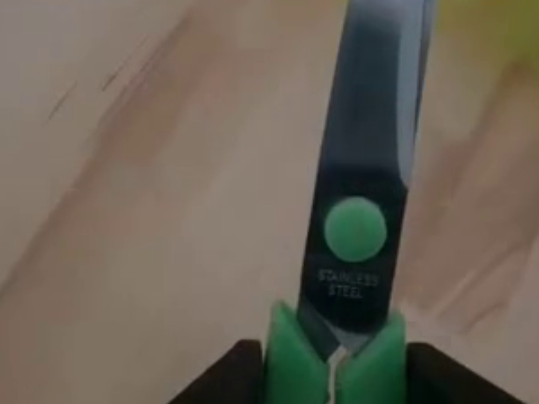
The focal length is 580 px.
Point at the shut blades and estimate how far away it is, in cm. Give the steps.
Pixel: (374, 110)
Edges: (324, 130), (413, 144)
Size in pixels = √((413 − 324)² + (144 − 130)²) = 90 px
Physical size ≈ 1.5 cm
Depth = focal length × physical size / size in pixels = 580 × 1.5 / 90 = 9.7 cm
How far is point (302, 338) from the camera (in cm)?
9.7
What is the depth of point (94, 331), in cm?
22.1
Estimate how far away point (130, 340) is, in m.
0.22
